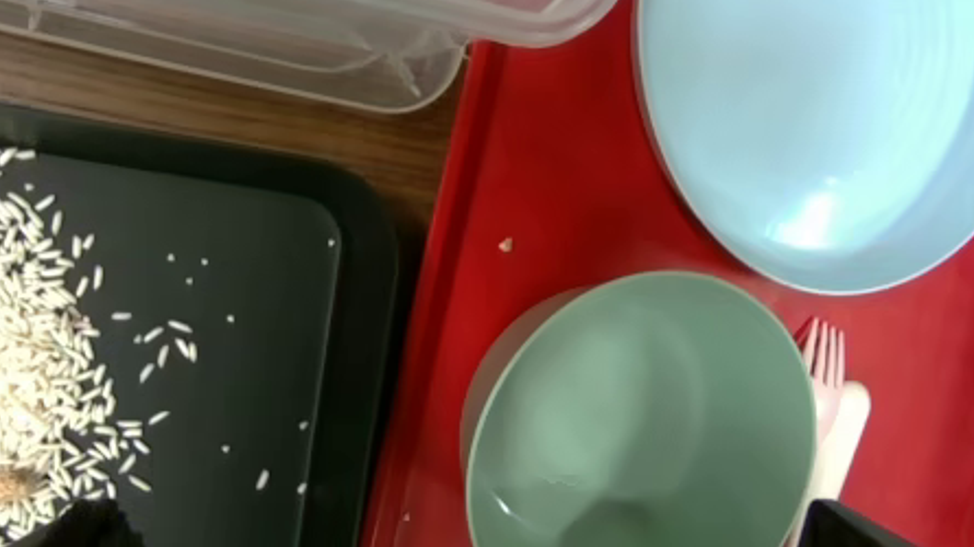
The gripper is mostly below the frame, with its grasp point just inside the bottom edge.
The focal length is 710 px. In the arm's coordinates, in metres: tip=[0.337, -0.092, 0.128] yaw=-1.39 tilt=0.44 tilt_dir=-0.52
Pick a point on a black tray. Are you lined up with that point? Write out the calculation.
Black tray: at (261, 211)
Where the gripper would land: (345, 351)
Error right in the picture ≈ -0.023 m
Error up in the picture ≈ 0.041 m
Picture right, in the arm's axes = (cos(yaw), sin(yaw)) = (cos(-1.39), sin(-1.39)) = (0.180, -0.984)
Picture up, in the arm's axes = (-sin(yaw), cos(yaw)) = (0.984, 0.180)
Move = error right × picture right + error up × picture up = -0.023 × (0.180, -0.984) + 0.041 × (0.984, 0.180) = (0.036, 0.030) m
New position = tip + move = (0.337, -0.092) + (0.036, 0.030) = (0.373, -0.062) m
Length of the move = √(0.036² + 0.030²) = 0.047 m
Lined up (within 0.02 m)? 0.047 ≥ 0.02, so no
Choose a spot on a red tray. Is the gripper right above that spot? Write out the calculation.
Red tray: at (966, 338)
Where the gripper would land: (345, 351)
Error right in the picture ≈ 0.271 m
Error up in the picture ≈ -0.013 m
Picture right, in the arm's axes = (cos(yaw), sin(yaw)) = (cos(-1.39), sin(-1.39)) = (0.180, -0.984)
Picture up, in the arm's axes = (-sin(yaw), cos(yaw)) = (0.984, 0.180)
Move = error right × picture right + error up × picture up = 0.271 × (0.180, -0.984) + (-0.013) × (0.984, 0.180) = (0.036, -0.269) m
New position = tip + move = (0.337, -0.092) + (0.036, -0.269) = (0.373, -0.361) m
Length of the move = √(0.036² + (-0.269)²) = 0.271 m
Lined up (within 0.02 m)? 0.271 ≥ 0.02, so no
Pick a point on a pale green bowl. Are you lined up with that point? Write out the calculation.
Pale green bowl: at (640, 416)
Where the gripper would land: (345, 351)
Error right in the picture ≈ 0.110 m
Error up in the picture ≈ -0.034 m
Picture right, in the arm's axes = (cos(yaw), sin(yaw)) = (cos(-1.39), sin(-1.39)) = (0.180, -0.984)
Picture up, in the arm's axes = (-sin(yaw), cos(yaw)) = (0.984, 0.180)
Move = error right × picture right + error up × picture up = 0.110 × (0.180, -0.984) + (-0.034) × (0.984, 0.180) = (-0.014, -0.114) m
New position = tip + move = (0.337, -0.092) + (-0.014, -0.114) = (0.323, -0.206) m
Length of the move = √((-0.014)² + (-0.114)²) = 0.115 m
Lined up (within 0.02 m)? 0.115 ≥ 0.02, so no
